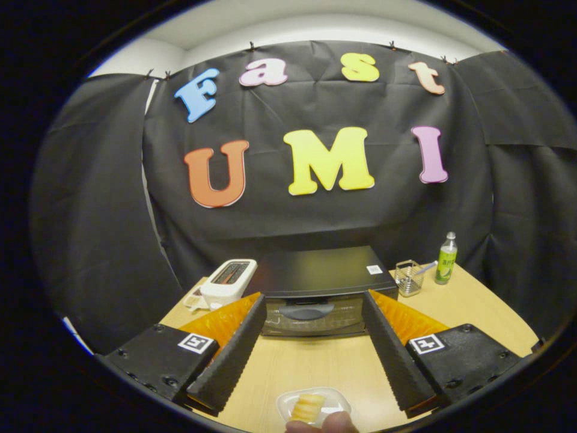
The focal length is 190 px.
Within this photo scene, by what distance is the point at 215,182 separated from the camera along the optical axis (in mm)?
787

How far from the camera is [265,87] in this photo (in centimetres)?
70.3

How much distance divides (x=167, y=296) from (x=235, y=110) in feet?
3.58

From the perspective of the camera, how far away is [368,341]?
343mm

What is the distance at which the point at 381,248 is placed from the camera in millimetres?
752

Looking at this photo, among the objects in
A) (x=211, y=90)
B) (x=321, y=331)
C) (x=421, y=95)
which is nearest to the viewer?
(x=321, y=331)

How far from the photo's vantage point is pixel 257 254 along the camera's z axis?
81.1 cm

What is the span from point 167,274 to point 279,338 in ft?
2.45

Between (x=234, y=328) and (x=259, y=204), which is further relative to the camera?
(x=259, y=204)

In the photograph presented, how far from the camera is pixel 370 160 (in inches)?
28.03

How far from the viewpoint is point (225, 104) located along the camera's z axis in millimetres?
732

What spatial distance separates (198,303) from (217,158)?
664 millimetres

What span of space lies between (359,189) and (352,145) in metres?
0.21

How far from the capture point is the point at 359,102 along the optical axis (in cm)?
66.9

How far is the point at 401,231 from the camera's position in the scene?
729 mm

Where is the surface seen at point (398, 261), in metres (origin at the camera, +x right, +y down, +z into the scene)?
(0.491, 0.239, 0.753)

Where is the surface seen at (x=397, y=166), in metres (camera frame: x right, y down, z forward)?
(0.446, -0.246, 0.688)

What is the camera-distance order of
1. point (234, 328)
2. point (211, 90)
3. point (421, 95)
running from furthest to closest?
point (211, 90), point (421, 95), point (234, 328)

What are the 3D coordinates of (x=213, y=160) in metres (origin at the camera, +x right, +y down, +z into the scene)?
(-0.338, -0.281, 0.777)

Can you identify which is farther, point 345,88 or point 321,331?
point 345,88

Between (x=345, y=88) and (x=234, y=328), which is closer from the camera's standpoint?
(x=234, y=328)

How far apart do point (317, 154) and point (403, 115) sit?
0.47 meters

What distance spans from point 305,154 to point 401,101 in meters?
0.56
